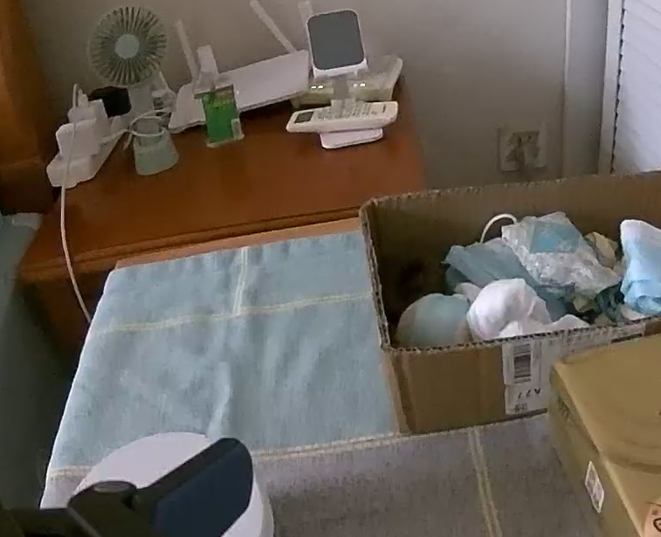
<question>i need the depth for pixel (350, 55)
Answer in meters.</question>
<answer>0.757 meters</answer>
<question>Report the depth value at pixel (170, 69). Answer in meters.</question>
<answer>0.978 meters</answer>
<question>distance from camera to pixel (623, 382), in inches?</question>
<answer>10.7 inches</answer>
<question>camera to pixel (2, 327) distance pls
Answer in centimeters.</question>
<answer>67.1 centimeters</answer>
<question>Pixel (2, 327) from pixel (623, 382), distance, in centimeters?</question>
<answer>64.8 centimeters</answer>
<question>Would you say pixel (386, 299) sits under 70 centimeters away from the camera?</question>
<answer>Yes</answer>
